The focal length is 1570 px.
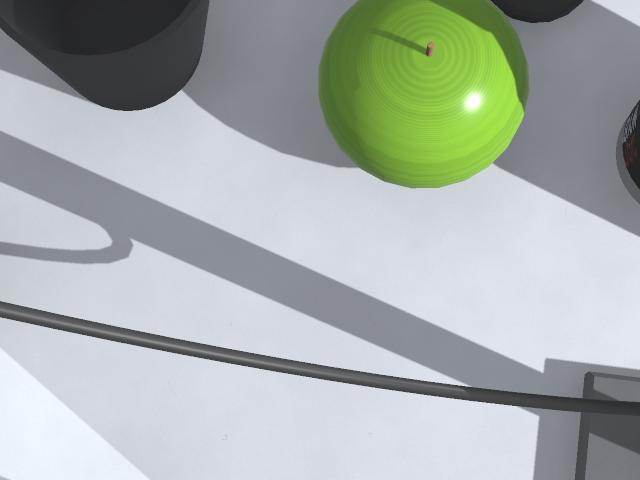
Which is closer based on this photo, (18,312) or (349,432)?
(18,312)

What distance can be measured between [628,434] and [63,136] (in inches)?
10.26

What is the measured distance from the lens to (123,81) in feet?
1.929

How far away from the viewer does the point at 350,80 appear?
23.21 inches

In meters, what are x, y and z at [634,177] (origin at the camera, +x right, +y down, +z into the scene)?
(0.126, -0.025, 0.630)

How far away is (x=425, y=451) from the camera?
0.628 m

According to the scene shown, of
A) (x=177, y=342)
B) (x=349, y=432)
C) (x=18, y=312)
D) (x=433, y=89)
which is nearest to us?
(x=18, y=312)

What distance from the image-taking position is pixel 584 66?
0.659m

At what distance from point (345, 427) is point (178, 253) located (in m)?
0.099

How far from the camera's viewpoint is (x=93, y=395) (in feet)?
2.078

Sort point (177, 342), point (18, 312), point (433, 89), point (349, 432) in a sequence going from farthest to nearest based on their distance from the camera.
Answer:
point (349, 432) > point (433, 89) > point (177, 342) > point (18, 312)

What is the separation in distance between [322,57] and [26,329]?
164 millimetres

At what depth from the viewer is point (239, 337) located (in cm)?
63.8

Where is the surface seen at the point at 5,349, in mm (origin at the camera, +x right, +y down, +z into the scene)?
(-128, 45, 637)

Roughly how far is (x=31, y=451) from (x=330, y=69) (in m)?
0.194

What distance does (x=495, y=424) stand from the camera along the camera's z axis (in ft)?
2.068

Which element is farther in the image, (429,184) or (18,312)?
(429,184)

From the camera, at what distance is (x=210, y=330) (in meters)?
0.638

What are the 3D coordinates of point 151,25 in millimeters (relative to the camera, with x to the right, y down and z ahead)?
(-71, -90, 659)

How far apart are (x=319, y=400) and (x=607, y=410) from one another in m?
0.164

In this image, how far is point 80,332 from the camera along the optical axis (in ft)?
1.523

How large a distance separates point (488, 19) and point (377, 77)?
49mm

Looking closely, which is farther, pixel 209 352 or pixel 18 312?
pixel 209 352
